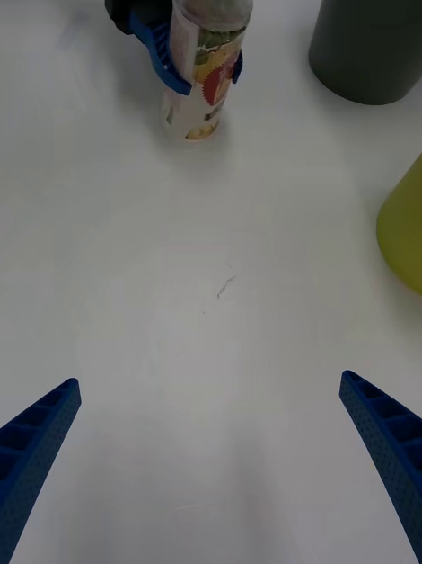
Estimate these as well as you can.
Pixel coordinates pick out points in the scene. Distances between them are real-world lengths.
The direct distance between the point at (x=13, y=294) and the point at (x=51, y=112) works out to 21.4 cm.
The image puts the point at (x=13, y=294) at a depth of 31.1 cm.
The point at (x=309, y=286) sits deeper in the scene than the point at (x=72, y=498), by 9.7 cm.
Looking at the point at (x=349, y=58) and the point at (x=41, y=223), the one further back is the point at (x=349, y=58).
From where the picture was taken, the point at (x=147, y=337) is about 31.2 cm away.
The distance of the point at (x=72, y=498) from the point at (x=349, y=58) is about 54.3 cm.
